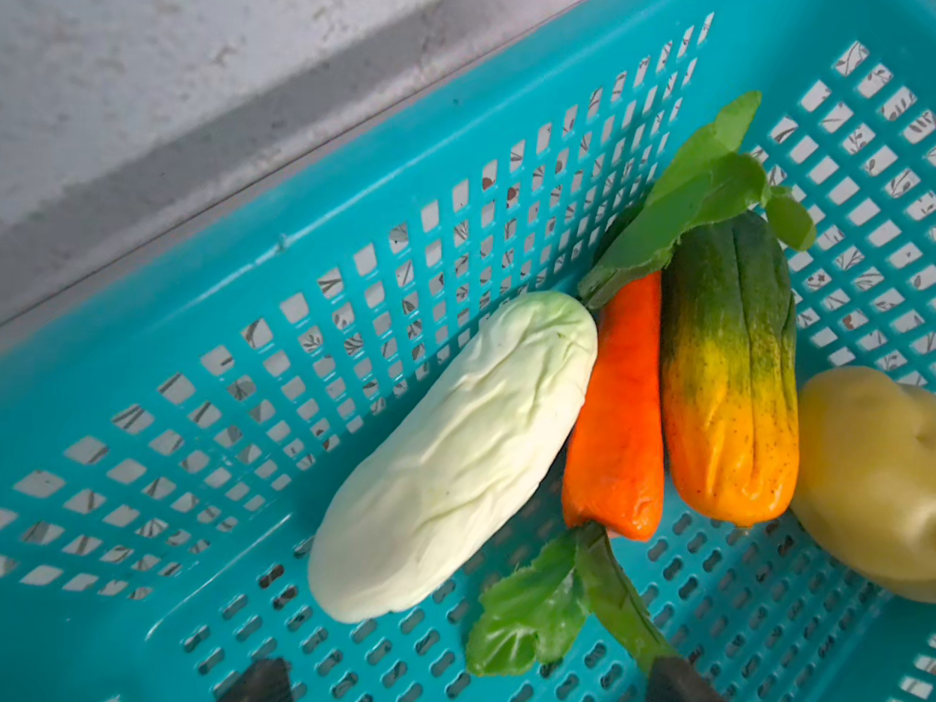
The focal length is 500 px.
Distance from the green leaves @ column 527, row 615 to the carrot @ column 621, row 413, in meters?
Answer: 0.076 meters.
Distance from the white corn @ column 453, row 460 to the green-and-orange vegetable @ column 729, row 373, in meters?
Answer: 0.105 meters.
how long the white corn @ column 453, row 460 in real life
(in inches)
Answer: 5.1 inches.
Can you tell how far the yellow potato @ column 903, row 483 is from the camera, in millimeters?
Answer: 173 millimeters.
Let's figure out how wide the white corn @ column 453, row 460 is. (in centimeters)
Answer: 4.8 centimeters.
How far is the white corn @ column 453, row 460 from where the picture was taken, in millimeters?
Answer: 164 millimeters.
